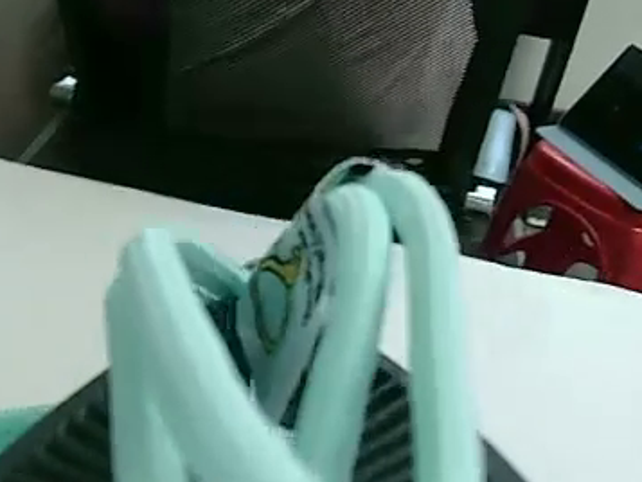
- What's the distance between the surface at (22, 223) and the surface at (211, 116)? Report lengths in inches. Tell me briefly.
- Looks like 13.7 inches.
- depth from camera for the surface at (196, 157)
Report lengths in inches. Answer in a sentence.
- It's about 35.7 inches away.
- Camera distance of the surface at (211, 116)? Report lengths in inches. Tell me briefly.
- 34.3 inches or so.
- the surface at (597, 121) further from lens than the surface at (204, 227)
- yes
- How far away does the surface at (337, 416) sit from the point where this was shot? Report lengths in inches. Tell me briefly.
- Close to 3.9 inches.
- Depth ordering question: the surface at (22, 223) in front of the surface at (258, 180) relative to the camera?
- yes
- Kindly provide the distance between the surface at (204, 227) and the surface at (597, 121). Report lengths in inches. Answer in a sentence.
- It's about 44.0 inches.
